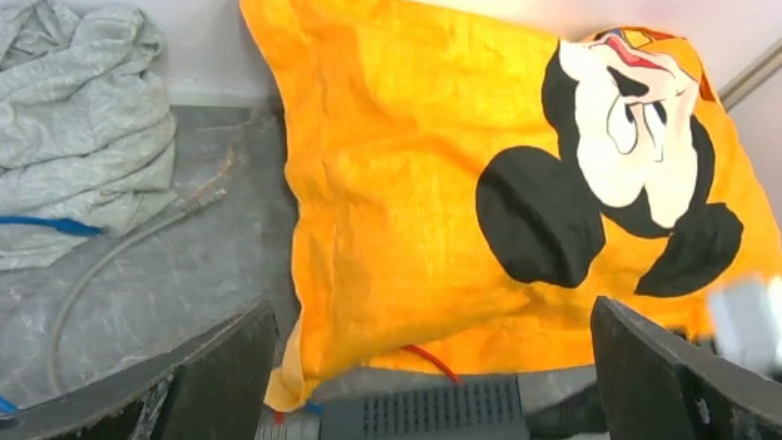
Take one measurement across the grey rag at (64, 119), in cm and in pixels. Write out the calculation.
Actual span ~ 17.6 cm
Endpoints: (64, 6), (64, 216)
Span in pixels = 216 - 6 = 210 px
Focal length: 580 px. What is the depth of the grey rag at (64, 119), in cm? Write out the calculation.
Depth = focal length * actual span / span in pixels = 580 * 17.6 / 210 = 48.6 cm
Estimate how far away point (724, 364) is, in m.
0.101
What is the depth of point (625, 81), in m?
0.640
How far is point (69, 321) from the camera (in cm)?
45.3
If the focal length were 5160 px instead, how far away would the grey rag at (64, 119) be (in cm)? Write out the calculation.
Depth = focal length * actual span / span in pixels = 5160 * 17.6 / 210 = 432.5 cm
